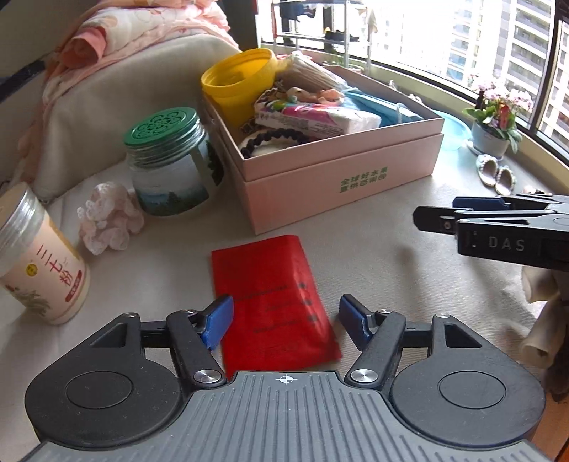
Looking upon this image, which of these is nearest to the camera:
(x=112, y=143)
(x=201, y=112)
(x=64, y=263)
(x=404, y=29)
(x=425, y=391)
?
(x=425, y=391)

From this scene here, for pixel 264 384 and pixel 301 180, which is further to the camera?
pixel 301 180

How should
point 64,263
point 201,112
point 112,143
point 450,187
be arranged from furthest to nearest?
point 201,112, point 112,143, point 450,187, point 64,263

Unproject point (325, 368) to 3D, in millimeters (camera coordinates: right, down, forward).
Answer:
(24, 78, 140)

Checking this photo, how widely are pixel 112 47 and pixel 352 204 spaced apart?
345 millimetres

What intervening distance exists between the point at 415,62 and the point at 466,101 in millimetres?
641

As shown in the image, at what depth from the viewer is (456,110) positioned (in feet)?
4.672

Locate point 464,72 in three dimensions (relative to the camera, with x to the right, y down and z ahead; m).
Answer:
(1.360, -1.225, 1.384)

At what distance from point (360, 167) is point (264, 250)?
98 millimetres

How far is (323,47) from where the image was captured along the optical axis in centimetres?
210.1

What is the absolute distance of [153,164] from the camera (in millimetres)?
178

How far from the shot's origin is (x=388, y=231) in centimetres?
20.3

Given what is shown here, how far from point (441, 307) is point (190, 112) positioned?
9.50 inches

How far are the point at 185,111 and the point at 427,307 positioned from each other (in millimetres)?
239

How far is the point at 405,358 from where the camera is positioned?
0.134 meters

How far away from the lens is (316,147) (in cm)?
17.2

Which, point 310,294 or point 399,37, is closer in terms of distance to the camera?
point 310,294

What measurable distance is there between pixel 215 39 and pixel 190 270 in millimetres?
302

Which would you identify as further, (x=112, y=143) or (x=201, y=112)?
(x=201, y=112)

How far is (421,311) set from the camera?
15.7 cm

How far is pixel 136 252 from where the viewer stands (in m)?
0.205

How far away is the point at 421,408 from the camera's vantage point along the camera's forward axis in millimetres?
45

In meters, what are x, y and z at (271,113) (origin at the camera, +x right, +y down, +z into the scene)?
(-0.012, -0.112, 0.230)
